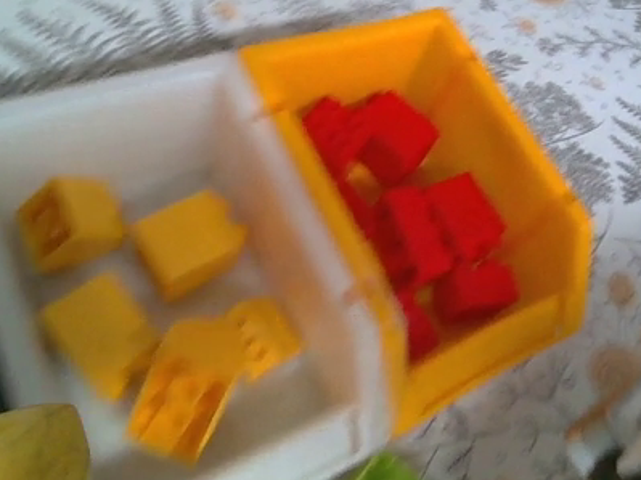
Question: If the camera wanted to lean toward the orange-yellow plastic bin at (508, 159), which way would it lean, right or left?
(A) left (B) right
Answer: (B)

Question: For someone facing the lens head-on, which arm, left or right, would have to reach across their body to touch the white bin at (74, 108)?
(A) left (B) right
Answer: (A)

